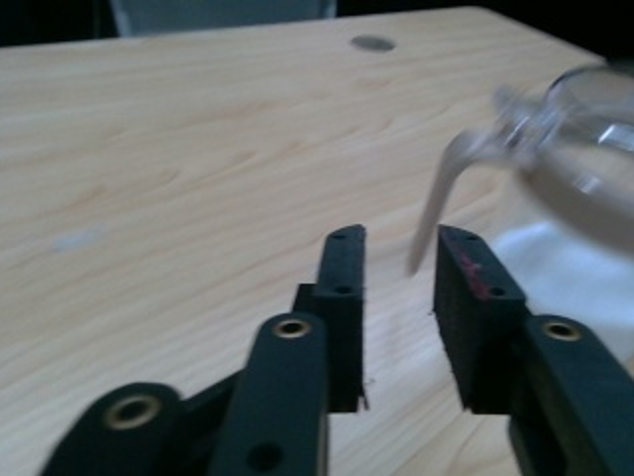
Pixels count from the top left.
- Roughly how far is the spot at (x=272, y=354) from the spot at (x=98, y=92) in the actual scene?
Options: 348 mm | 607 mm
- 348 mm
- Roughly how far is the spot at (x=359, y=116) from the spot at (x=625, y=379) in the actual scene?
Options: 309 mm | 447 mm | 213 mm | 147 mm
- 309 mm
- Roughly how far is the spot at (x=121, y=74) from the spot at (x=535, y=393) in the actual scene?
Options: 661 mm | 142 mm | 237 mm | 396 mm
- 396 mm
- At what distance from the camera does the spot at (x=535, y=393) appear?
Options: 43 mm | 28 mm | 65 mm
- 65 mm
